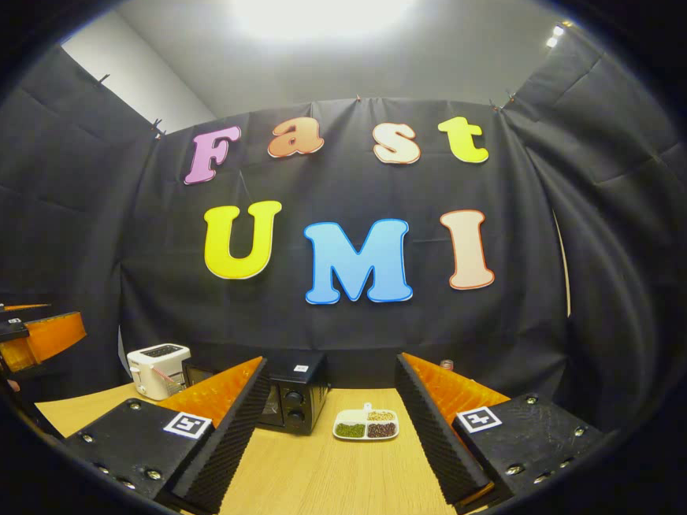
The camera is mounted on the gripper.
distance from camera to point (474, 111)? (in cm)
95

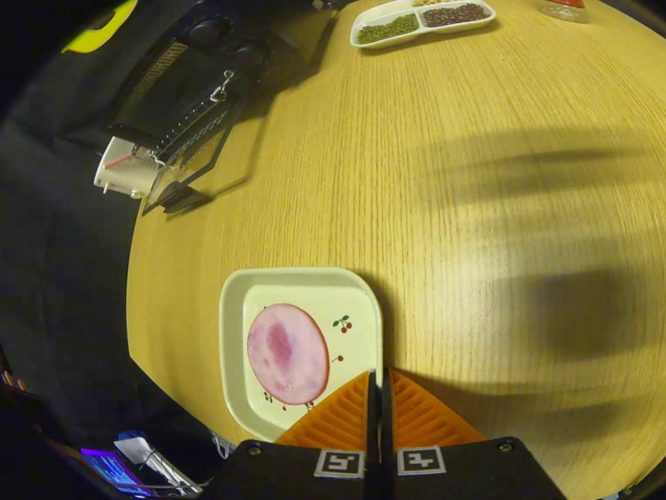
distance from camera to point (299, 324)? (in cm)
18

